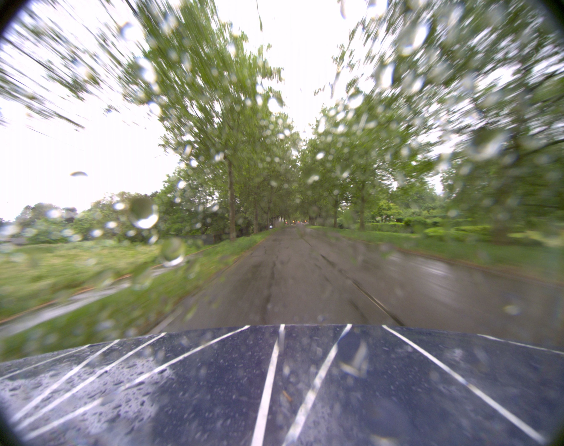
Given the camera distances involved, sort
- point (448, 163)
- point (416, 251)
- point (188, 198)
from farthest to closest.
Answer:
point (188, 198)
point (448, 163)
point (416, 251)

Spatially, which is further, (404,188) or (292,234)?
(292,234)

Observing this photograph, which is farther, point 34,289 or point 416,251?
point 34,289

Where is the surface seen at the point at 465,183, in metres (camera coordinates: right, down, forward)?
(14.23, -3.26, 15.42)

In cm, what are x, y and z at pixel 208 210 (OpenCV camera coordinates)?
(-1310, -269, 3503)

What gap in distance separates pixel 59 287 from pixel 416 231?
122 feet

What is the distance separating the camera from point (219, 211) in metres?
31.9

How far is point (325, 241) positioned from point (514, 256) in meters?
10.2

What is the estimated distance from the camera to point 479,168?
13.4 metres

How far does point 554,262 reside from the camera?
5.08 meters

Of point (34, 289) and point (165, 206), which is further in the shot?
point (165, 206)

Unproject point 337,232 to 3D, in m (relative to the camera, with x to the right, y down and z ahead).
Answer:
(6.17, 0.85, 22.51)

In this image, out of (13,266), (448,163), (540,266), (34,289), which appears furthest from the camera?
(13,266)

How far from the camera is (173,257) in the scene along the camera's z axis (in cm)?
1790

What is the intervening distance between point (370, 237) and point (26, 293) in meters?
17.4

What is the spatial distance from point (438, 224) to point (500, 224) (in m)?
24.6

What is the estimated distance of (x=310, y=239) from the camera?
18096 mm

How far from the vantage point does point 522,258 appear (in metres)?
5.56

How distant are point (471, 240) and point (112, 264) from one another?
85.6ft

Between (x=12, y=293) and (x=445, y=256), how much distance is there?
1696 cm

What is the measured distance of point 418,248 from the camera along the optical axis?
894cm

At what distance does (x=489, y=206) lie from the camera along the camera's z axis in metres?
13.6

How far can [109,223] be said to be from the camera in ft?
164
